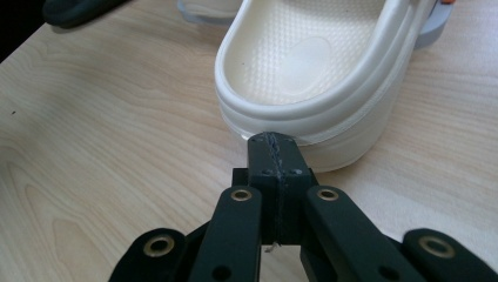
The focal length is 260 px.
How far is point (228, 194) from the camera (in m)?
0.073
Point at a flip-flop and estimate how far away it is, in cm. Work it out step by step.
Position in the image: (314, 55)
Edges: (230, 25), (396, 94)
Apparent span = sqrt((396 - 230)^2 + (94 - 25)^2) = 180 px
True span ≈ 8.7 cm
Depth = focal length * true span / apparent span = 260 * 8.7 / 180 = 12.6 cm
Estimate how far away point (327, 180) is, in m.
0.137
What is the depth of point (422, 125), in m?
0.140
